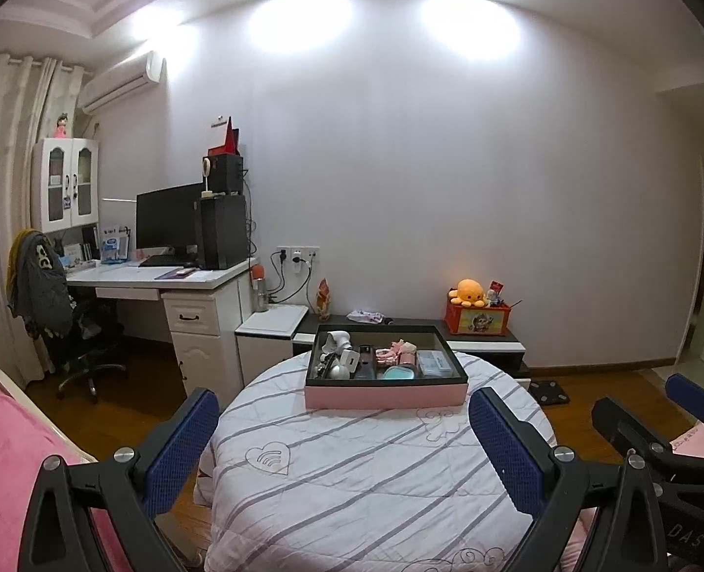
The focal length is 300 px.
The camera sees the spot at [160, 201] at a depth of 1504 mm.
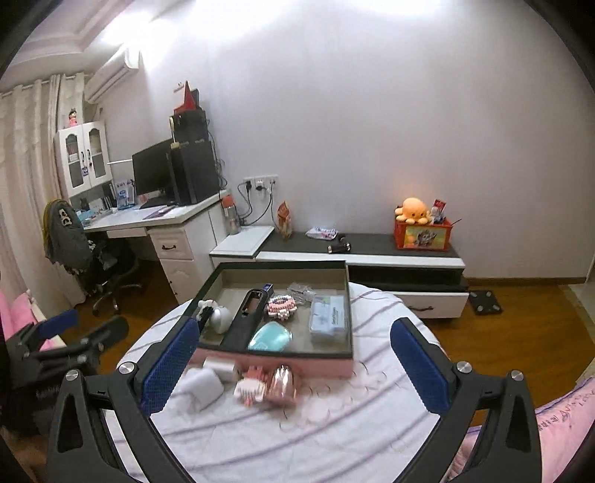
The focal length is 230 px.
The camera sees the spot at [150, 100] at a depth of 1295 mm.
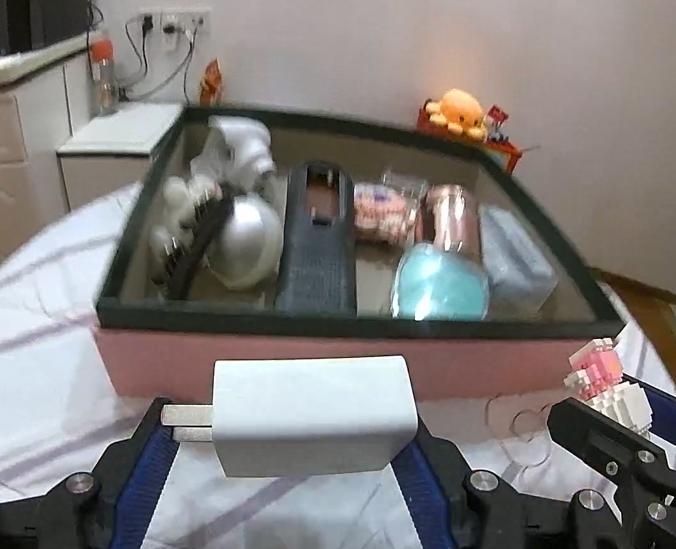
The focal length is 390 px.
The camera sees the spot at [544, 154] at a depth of 1416 mm.
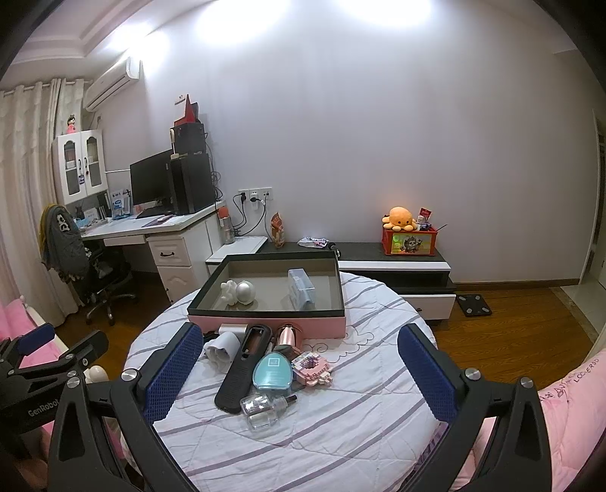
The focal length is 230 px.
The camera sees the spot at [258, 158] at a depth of 1441 mm.
